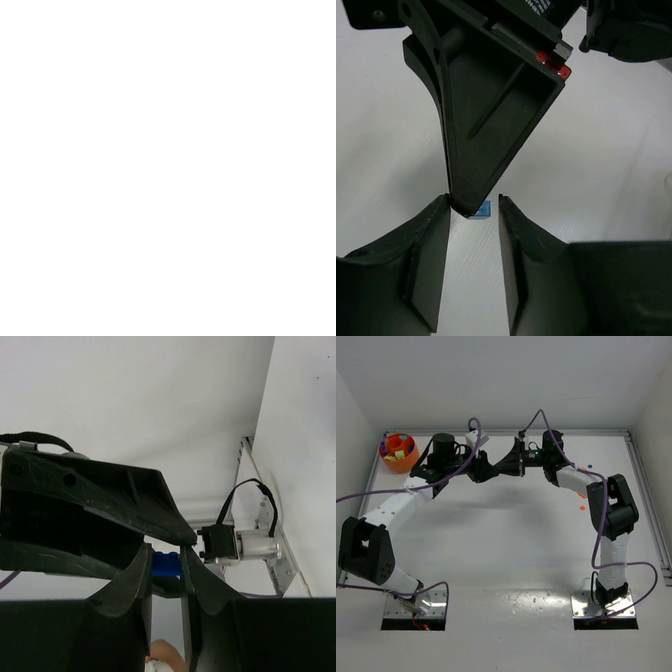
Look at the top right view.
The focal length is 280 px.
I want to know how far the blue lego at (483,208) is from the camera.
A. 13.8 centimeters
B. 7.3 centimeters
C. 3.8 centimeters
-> A.
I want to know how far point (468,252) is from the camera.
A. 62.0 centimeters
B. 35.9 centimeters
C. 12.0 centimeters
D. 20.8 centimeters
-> B.
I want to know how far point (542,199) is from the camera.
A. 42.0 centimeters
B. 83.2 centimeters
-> A.
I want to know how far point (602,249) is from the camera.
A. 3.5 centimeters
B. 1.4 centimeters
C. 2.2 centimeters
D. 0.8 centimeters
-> A.
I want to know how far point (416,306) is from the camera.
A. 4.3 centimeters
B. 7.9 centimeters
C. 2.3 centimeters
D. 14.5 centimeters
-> B.
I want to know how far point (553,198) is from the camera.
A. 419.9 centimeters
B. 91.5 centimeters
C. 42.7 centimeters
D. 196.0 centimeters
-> C.
